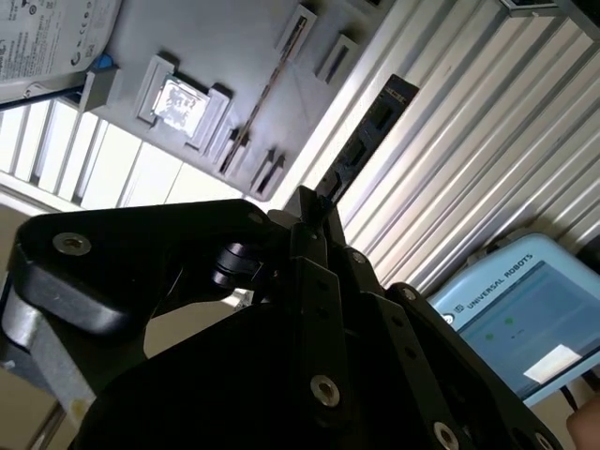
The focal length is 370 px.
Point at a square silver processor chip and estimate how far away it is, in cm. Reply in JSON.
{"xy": [180, 105], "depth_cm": 29.3}
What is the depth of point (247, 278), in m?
0.107
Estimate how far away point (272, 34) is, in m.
0.278
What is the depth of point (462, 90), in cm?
30.7
